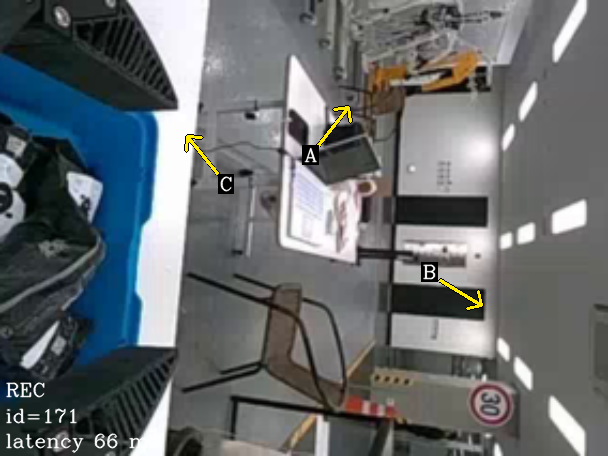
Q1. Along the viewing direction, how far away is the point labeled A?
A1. It's roughly 511 cm from the lens.

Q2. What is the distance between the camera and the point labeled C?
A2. Roughly 64 cm.

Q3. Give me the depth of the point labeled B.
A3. Somewhere near 856 cm.

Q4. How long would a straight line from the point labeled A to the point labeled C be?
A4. Just about 473 cm.

